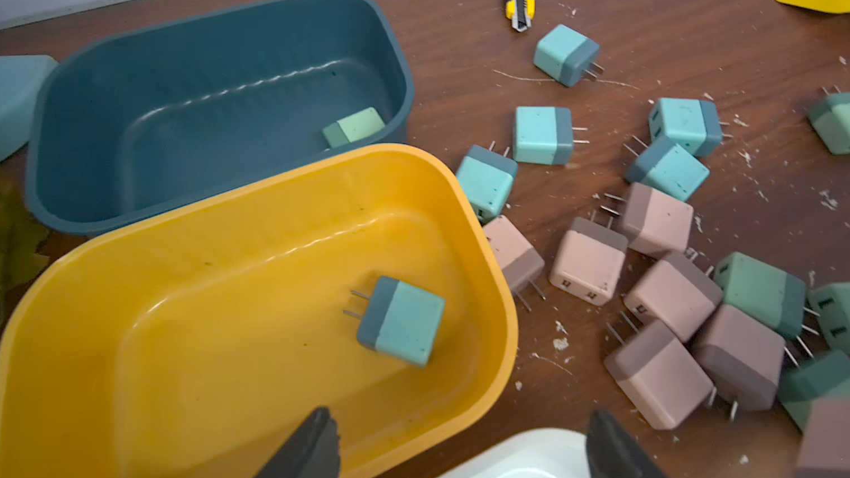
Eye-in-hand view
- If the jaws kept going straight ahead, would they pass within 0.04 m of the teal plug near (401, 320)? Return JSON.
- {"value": false}
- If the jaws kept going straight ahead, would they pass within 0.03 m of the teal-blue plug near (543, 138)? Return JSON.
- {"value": false}
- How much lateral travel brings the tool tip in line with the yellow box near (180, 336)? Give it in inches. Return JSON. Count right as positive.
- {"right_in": -7.1}
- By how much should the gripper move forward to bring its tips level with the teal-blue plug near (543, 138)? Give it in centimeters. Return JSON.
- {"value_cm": 22.7}
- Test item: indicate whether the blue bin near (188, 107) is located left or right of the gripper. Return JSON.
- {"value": "left"}
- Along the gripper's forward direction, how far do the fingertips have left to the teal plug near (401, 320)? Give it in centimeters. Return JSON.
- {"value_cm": 11.0}
